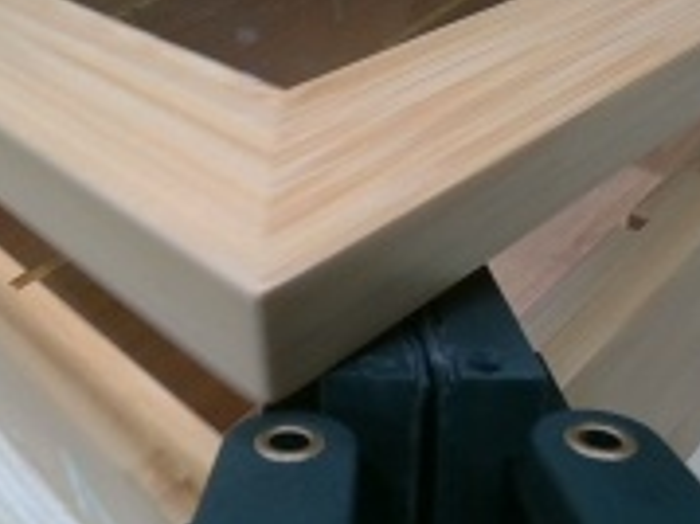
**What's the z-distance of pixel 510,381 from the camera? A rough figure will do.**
3 inches.

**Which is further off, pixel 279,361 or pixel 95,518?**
My answer is pixel 95,518.

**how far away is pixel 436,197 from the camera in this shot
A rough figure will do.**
About 3 inches.

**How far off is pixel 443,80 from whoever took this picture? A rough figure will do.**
4 inches.

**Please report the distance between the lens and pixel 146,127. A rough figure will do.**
3 inches from the camera.

